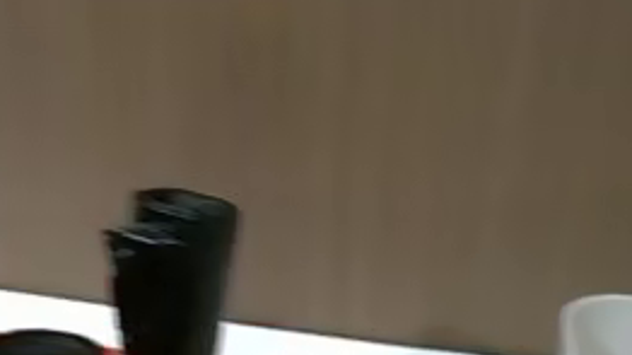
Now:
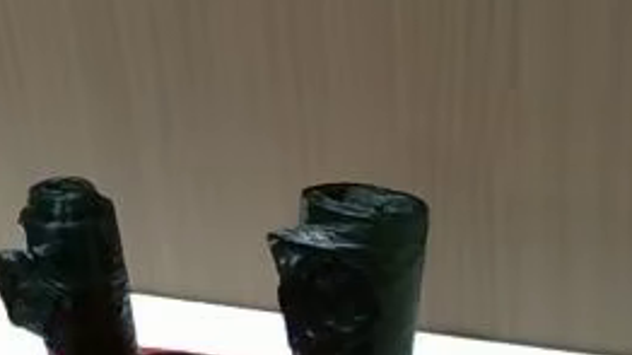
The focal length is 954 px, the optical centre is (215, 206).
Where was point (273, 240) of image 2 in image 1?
[109, 236]
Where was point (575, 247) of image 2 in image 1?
[352, 248]
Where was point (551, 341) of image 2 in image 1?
[329, 329]
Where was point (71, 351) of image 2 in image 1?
out of view
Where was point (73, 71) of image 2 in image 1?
out of view
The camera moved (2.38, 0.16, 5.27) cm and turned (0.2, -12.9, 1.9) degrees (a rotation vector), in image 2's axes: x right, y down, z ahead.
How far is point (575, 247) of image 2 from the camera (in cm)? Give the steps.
In image 1: (352, 248)
Lens distortion: small
With the camera's turn undone = (352, 248) rotated by (-0.2, 12.9, -1.9) degrees = (584, 245)
Shift in x = 584 - 575 = 9 px, too small to triangulate
Depth ~ 50.4 cm
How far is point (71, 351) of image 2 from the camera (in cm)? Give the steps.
In image 1: out of view, so can't triangulate
Depth ~ 38.9 cm
